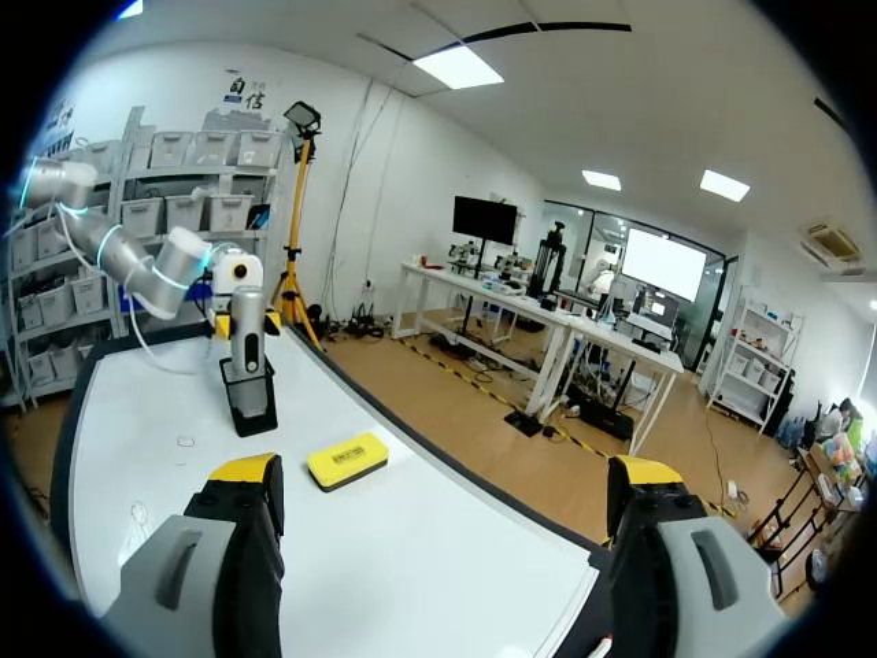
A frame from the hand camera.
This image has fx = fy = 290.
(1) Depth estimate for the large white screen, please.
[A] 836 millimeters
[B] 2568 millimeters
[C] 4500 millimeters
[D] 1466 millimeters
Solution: D
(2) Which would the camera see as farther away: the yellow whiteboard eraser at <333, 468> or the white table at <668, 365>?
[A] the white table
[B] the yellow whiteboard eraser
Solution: A
